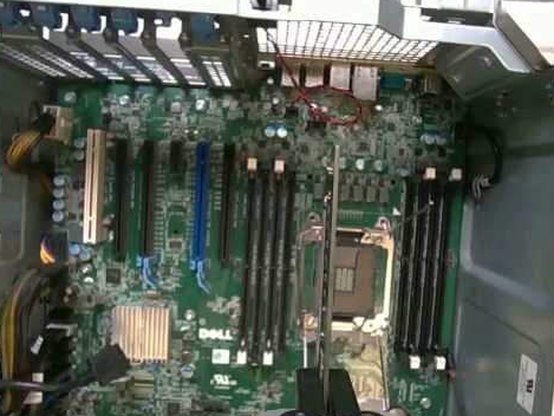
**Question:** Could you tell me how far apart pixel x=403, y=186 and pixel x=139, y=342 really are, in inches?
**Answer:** Roughly 9.5 in.

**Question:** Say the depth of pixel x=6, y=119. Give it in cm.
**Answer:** About 30.9 cm from the camera.

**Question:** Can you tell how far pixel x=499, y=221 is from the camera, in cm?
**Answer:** 31.9 cm or so.

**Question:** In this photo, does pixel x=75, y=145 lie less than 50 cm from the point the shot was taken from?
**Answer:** Yes.

